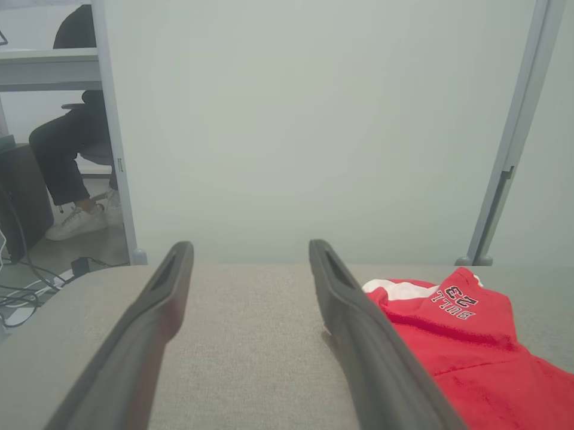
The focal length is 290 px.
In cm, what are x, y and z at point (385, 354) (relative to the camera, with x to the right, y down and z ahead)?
(2.1, 3.0, 6.4)

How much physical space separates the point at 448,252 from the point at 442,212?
0.452 ft

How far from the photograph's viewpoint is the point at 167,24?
0.68 metres

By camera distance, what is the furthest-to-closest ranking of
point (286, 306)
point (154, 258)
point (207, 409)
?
point (154, 258) → point (286, 306) → point (207, 409)

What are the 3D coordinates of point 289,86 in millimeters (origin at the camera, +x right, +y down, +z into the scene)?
(4, -321, 747)

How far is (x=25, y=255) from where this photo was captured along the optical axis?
1.15m

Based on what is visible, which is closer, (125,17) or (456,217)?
(125,17)

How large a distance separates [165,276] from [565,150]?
1.12 meters

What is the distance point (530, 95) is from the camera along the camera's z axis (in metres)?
0.79

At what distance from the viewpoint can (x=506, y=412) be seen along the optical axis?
0.862 feet

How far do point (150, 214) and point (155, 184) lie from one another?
0.325 feet

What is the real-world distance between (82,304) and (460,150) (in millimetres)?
932

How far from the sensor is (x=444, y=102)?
2.582ft

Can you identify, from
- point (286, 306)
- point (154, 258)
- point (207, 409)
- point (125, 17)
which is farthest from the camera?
point (154, 258)

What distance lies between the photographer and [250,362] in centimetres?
31.0

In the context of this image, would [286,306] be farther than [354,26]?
No

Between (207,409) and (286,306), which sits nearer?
(207,409)

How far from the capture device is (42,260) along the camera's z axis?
53.85 inches

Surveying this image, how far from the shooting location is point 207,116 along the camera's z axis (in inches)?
29.83

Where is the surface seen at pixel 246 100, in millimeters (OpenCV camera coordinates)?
(-103, -293, 751)

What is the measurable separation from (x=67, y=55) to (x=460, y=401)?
105.2 centimetres

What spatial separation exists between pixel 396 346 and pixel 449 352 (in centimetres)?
32.0

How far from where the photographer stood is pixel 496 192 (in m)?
0.88
